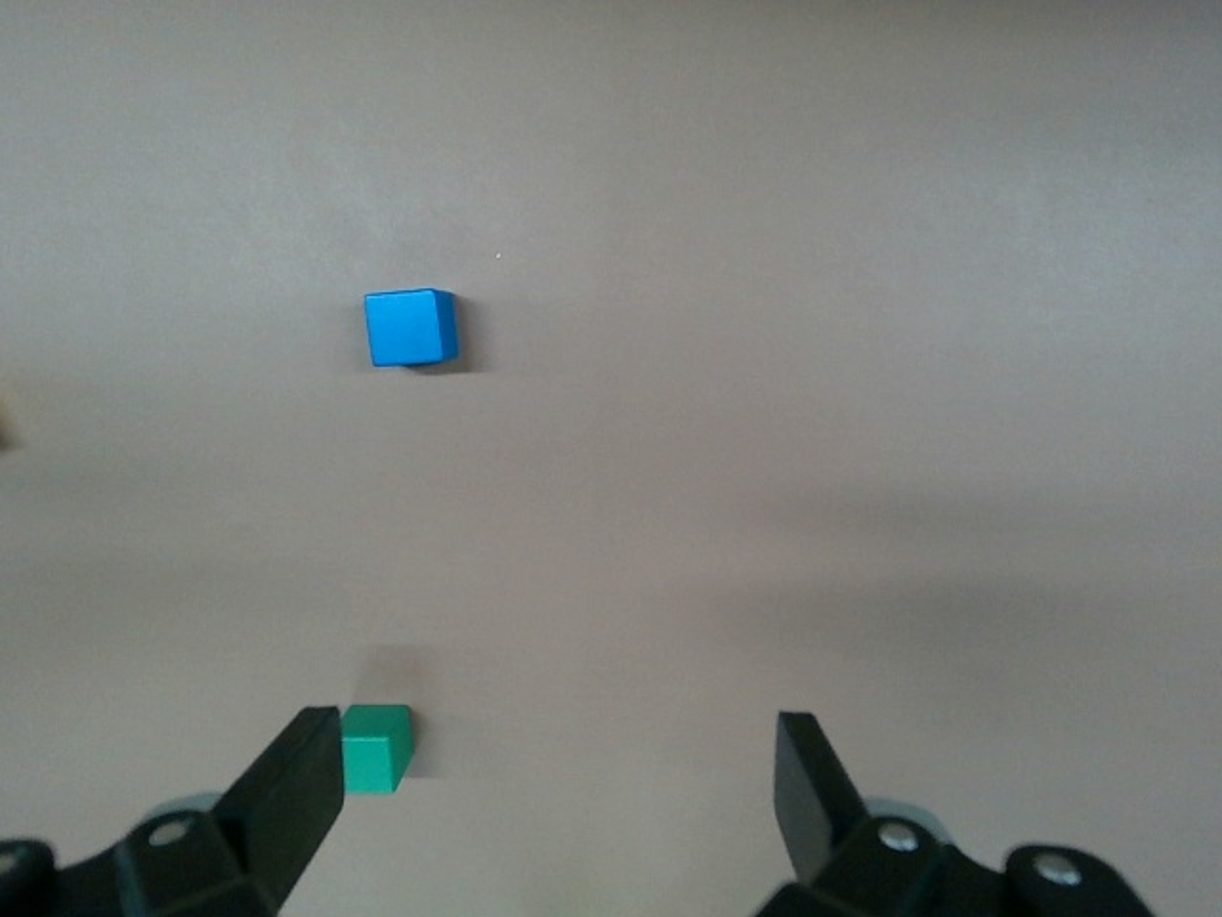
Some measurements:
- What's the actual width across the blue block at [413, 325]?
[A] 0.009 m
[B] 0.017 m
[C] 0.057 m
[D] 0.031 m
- [C]
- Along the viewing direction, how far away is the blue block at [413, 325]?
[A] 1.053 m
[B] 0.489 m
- [B]
